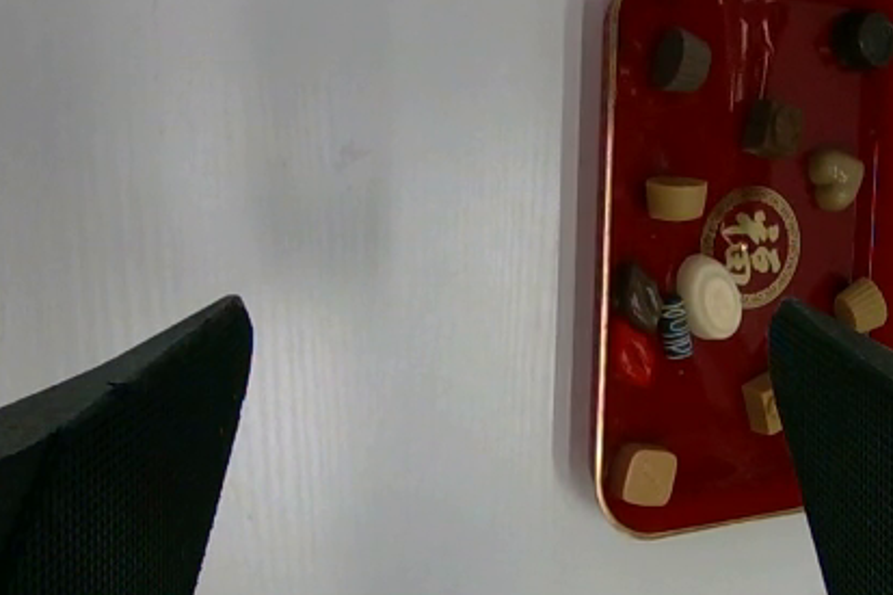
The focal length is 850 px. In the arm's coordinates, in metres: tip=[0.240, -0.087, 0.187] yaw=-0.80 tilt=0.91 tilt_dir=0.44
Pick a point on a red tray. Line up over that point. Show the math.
Red tray: at (764, 18)
Spot straight below the gripper: (326, 252)
Offset right in the image: about 0.190 m
Offset up in the image: about 0.098 m
Image right, in the arm's axes = (cos(yaw), sin(yaw)) = (cos(-0.80), sin(-0.80)) = (0.697, -0.717)
Image up, in the arm's axes = (-sin(yaw), cos(yaw)) = (0.717, 0.697)
Move = offset right * image right + offset up * image up = 0.190 * (0.697, -0.717) + 0.098 * (0.717, 0.697) = (0.203, -0.068) m
Target = tip + move = (0.240, -0.087) + (0.203, -0.068) = (0.443, -0.155) m
Distance to move = sqrt(0.203^2 + (-0.068)^2) = 0.214 m
Lined up before the move (within 0.02 m)? 0.214 >= 0.02, so no
